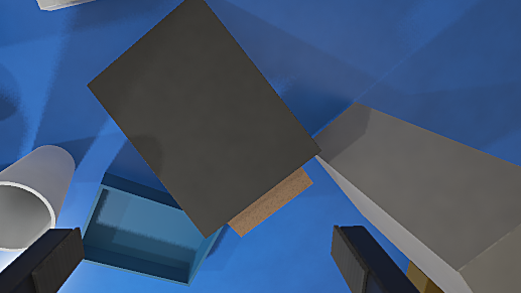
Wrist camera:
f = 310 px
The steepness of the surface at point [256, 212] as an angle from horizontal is 0 deg.
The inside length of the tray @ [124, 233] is 5.9in.
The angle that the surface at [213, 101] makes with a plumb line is 63 deg.
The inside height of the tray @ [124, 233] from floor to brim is 1.1in.
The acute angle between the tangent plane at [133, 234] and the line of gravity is 90 deg.
